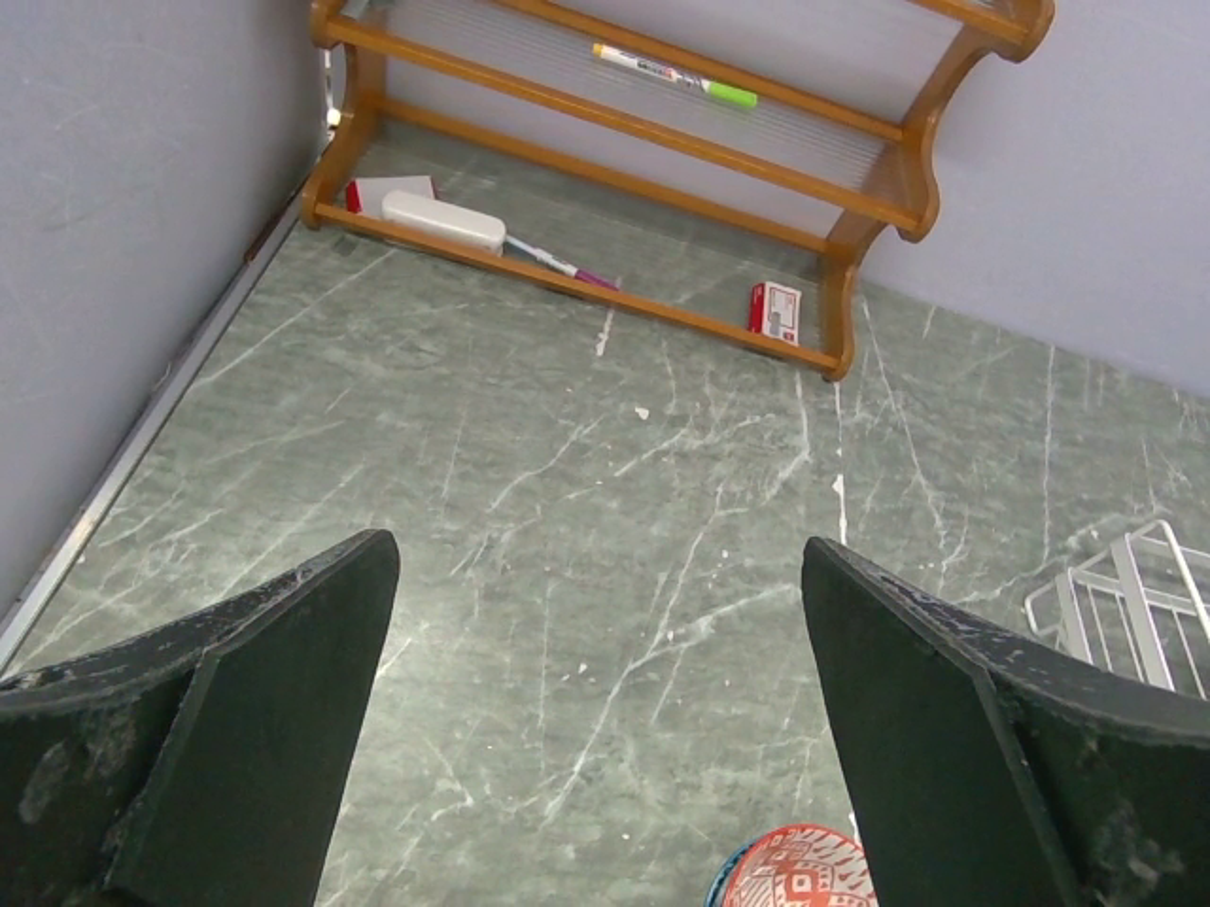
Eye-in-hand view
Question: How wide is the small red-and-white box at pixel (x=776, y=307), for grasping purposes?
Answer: Best guess: 4.5 centimeters.

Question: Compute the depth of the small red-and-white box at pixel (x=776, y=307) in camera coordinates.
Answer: Close to 69.2 centimeters.

